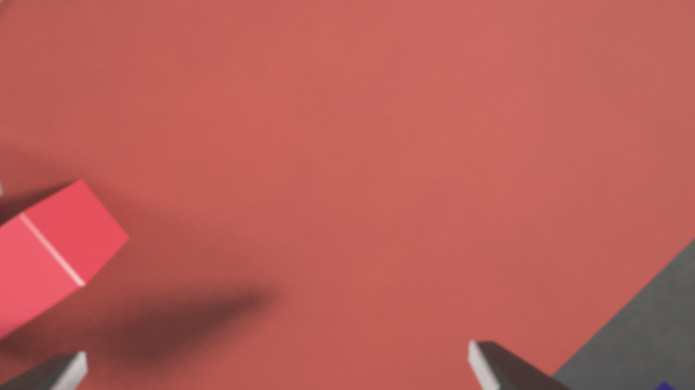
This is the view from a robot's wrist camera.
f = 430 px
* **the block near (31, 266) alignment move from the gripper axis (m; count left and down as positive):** [+0.076, -0.014]
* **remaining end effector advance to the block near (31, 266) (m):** 0.023
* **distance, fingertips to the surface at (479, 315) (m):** 0.103
